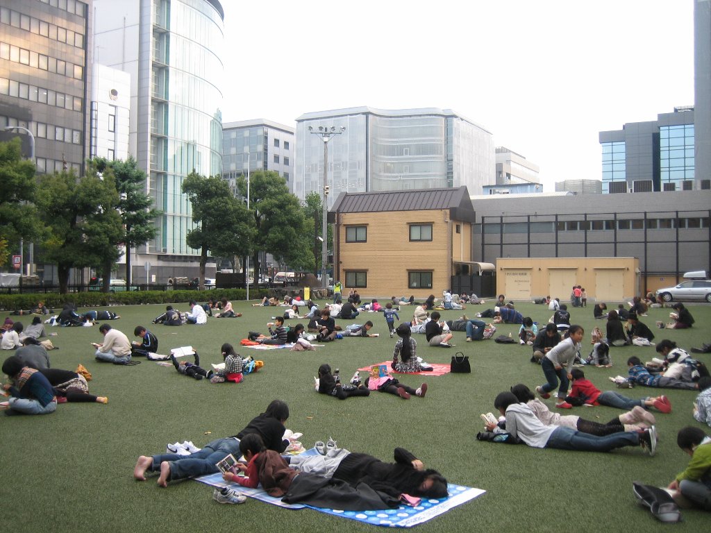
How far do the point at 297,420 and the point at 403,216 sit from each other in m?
36.1

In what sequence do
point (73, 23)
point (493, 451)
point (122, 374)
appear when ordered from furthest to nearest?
point (73, 23) > point (122, 374) > point (493, 451)

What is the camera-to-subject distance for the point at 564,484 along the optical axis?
6379 millimetres

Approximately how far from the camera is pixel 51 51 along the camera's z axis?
52281 millimetres

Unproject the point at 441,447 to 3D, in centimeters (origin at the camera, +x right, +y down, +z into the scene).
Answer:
(109, 228, 778)

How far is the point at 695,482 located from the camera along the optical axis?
5684mm

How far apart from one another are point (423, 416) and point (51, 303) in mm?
26962

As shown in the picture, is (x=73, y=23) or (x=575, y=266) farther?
(x=73, y=23)

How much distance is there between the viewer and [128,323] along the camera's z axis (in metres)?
25.1

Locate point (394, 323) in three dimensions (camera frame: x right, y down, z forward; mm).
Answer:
(1570, 2265, 24656)

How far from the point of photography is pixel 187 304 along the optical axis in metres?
37.2

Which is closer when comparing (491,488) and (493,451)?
(491,488)

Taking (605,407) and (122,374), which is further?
(122,374)

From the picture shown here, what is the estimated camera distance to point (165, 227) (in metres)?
70.0

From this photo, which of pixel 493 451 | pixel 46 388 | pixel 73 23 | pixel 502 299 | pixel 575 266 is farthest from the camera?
pixel 73 23

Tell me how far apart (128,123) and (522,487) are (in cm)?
6947

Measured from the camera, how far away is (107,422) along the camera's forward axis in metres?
8.98

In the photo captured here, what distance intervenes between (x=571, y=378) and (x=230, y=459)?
240 inches

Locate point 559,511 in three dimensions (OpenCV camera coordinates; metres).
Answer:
(1.88, 2.25, 5.67)

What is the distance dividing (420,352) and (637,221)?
35.3 meters

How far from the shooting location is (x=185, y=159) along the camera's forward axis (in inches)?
2820

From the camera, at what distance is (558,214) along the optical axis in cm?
4731

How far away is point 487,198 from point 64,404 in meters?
43.9
